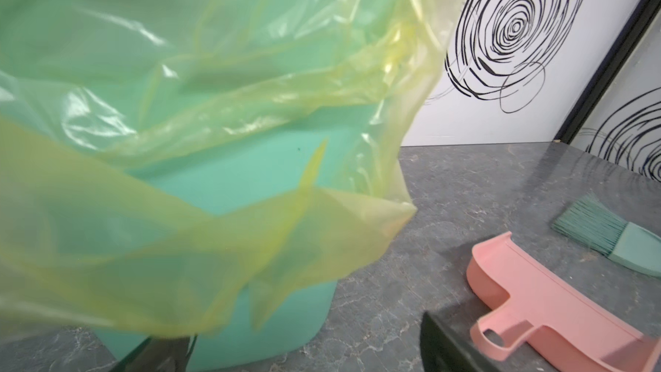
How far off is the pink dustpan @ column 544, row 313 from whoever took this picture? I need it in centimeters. 25.7 cm
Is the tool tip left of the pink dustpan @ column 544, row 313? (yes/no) Yes
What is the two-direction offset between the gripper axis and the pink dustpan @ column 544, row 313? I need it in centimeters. Right: 25.1 cm, down: 14.1 cm
